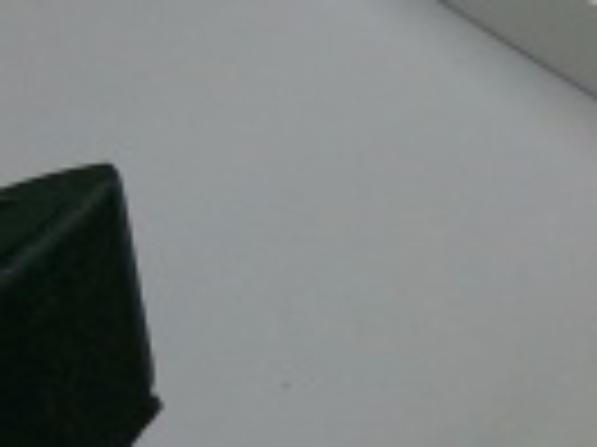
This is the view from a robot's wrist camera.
camera depth of the point at (93, 79) (centimeters): 35.3
lens-to-point at (221, 193) distance (centimeters): 28.7
the point at (143, 20) depth (from camera) (centimeters): 38.0
distance camera to the point at (403, 57) (centimeters): 32.2
the point at (558, 6) observed depth (centimeters): 27.6
camera-nearest of the point at (571, 362) and the point at (280, 239): point at (571, 362)
